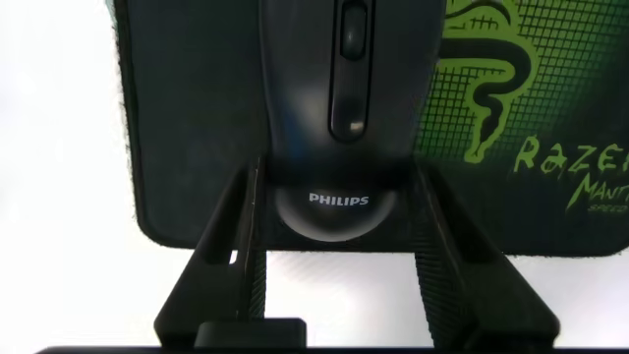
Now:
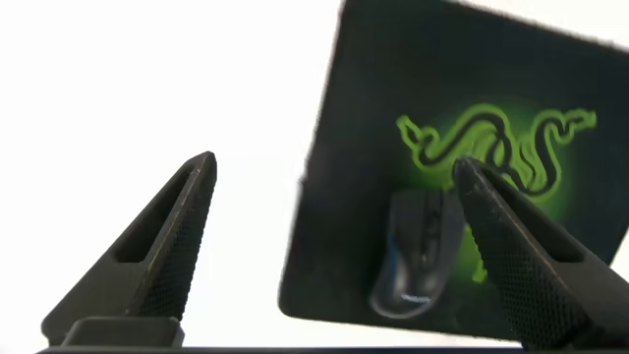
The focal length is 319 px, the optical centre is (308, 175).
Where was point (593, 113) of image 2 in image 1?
out of view
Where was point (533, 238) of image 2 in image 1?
on the gripper
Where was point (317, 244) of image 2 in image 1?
[177, 120]
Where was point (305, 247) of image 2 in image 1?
[155, 127]
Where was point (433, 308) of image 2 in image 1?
[402, 215]
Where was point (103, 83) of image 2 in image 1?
out of view
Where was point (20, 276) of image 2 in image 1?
out of view
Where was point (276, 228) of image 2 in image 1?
[94, 97]
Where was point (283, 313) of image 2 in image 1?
[155, 243]
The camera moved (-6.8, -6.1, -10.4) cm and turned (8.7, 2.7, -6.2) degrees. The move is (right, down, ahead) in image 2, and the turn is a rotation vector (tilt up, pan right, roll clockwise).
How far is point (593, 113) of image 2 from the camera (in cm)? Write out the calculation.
Match in image 1: out of view, so can't triangulate
Estimated depth ~ 23.6 cm
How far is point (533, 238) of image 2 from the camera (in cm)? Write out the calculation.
Match in image 1: it moves with the camera, so can't triangulate
Estimated depth ~ 8.0 cm
